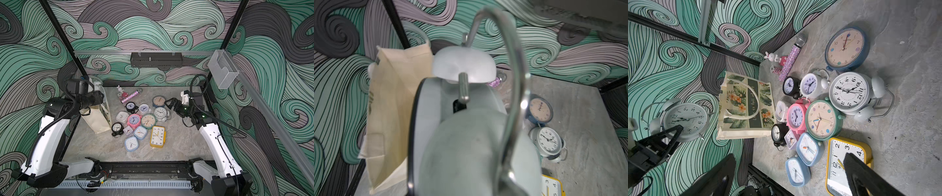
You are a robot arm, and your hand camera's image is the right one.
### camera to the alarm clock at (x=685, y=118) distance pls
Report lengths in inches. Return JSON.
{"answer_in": 13.3}

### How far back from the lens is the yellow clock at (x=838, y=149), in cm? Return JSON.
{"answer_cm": 32.0}

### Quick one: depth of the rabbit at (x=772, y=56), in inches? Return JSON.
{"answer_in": 24.0}

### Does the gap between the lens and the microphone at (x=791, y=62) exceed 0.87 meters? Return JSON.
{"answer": false}

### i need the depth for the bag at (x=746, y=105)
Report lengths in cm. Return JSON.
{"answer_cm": 55.9}

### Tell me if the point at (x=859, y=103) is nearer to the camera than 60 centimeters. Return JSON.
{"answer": true}

